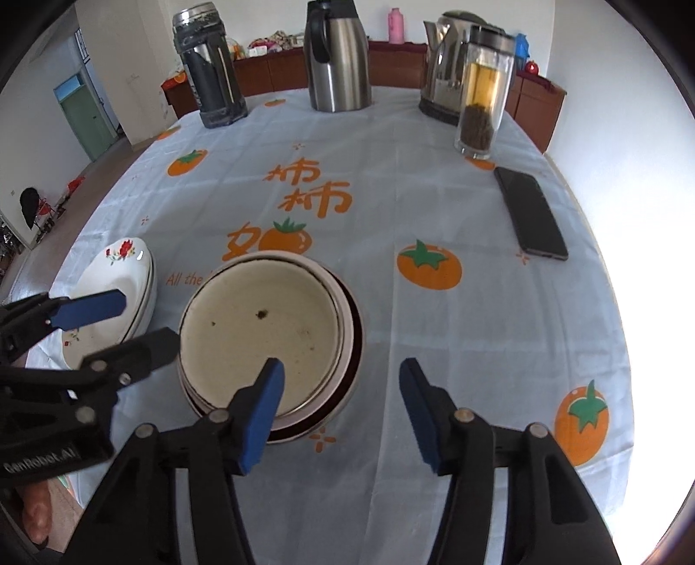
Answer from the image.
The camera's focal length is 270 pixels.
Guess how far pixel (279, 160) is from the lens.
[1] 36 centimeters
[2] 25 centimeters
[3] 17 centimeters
1
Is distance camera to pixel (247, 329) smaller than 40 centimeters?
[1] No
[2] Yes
2
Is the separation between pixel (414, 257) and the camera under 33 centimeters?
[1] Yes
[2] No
1
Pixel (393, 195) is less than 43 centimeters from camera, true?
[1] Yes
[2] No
1
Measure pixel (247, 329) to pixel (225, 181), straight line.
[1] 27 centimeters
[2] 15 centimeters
1
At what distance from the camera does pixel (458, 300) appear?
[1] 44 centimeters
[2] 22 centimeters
2
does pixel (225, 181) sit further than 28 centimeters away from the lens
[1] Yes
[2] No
1
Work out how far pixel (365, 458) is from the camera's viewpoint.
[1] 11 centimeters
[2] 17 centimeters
2
